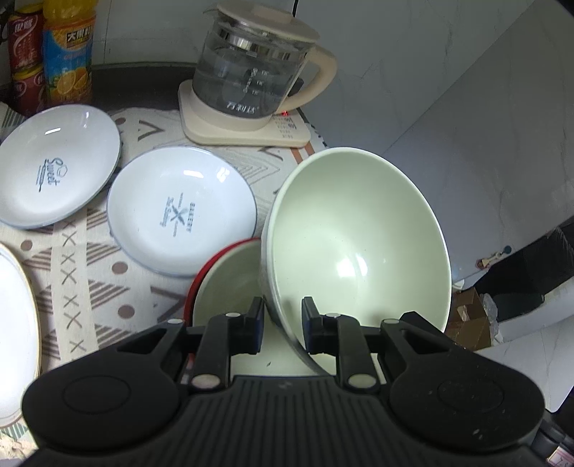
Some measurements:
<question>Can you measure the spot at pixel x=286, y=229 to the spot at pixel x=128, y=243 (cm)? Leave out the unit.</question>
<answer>17</answer>
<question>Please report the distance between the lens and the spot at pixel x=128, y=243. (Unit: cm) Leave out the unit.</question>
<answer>24</answer>
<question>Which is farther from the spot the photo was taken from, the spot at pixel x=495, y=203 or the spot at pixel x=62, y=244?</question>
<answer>spot at pixel x=495, y=203</answer>
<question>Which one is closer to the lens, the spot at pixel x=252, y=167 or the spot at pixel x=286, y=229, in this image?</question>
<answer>spot at pixel x=286, y=229</answer>
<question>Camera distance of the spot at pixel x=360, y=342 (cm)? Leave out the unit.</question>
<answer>8</answer>
